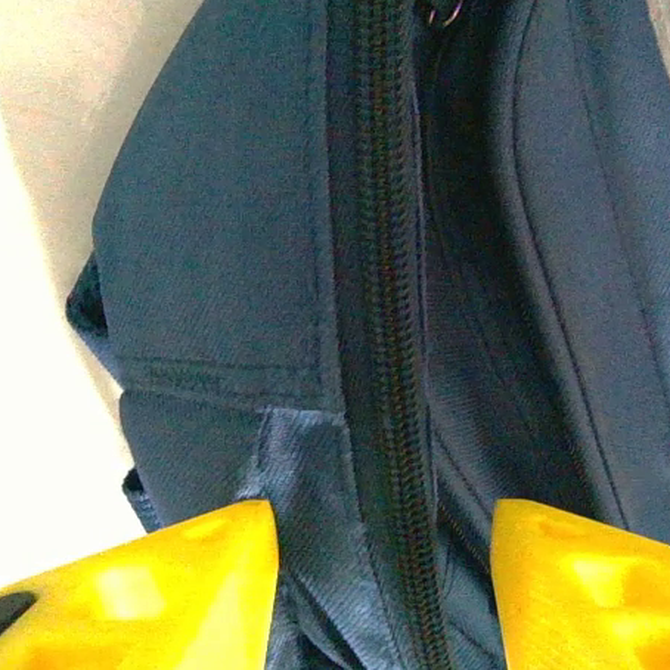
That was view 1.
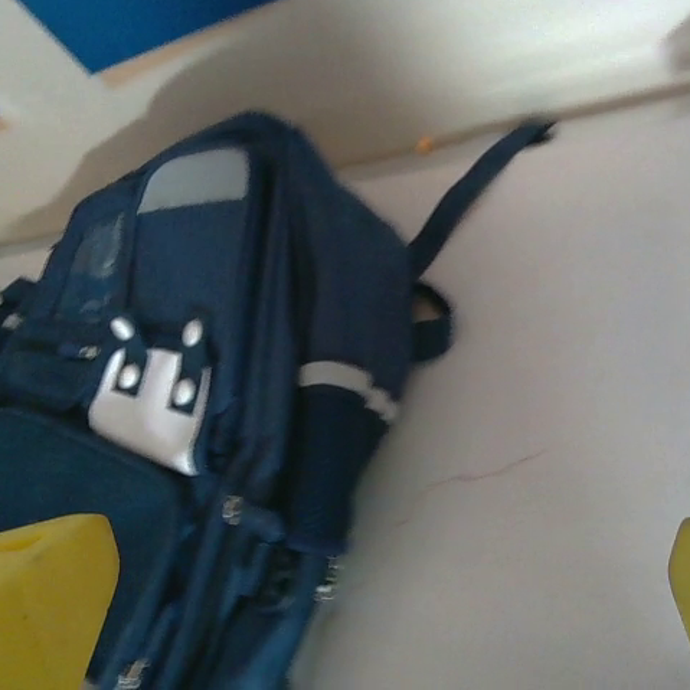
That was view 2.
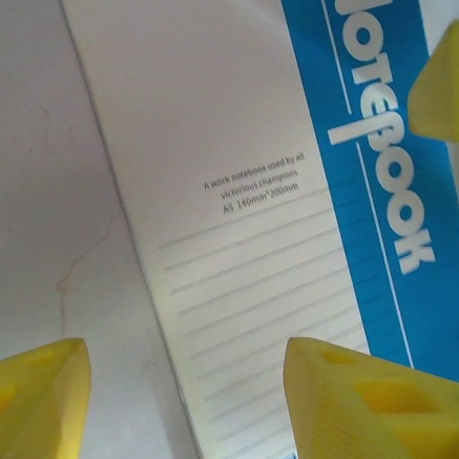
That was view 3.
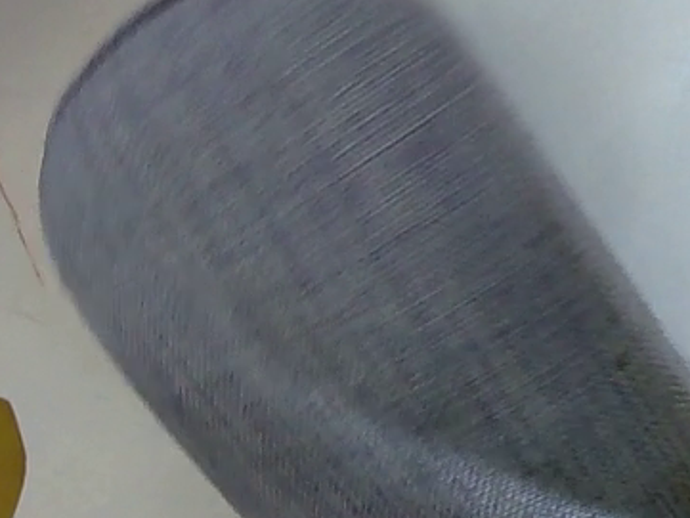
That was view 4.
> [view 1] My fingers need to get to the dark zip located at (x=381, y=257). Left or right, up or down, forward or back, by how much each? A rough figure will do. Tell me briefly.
Looks like 1mm left, 48mm up and 3mm back.
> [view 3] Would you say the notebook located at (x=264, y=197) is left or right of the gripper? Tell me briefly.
Right for the notebook located at (x=264, y=197).
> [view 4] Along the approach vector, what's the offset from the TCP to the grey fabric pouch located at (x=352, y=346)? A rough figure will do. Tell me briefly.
23mm from the fingertips.
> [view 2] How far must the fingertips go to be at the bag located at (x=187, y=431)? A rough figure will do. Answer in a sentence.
The gap is 234mm.
